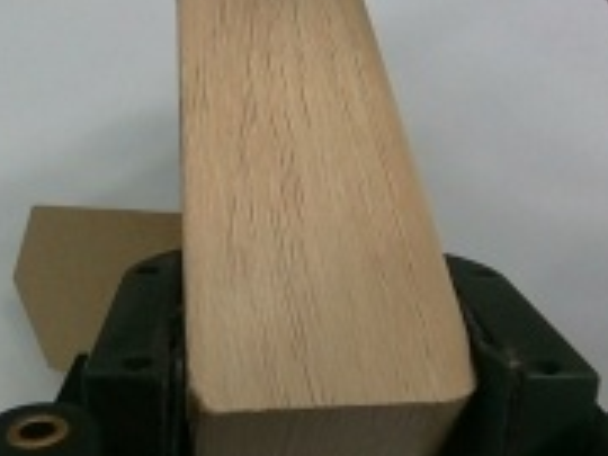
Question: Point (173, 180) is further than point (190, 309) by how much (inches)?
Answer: around 7.6 inches

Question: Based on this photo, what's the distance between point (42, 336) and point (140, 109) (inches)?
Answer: around 4.5 inches

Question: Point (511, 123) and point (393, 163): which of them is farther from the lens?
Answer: point (511, 123)

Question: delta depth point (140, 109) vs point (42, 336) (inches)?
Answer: around 3.3 inches

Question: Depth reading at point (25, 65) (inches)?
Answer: around 11.7 inches

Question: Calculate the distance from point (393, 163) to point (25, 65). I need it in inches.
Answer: around 10.0 inches

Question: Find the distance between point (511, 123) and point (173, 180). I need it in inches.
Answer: around 5.7 inches

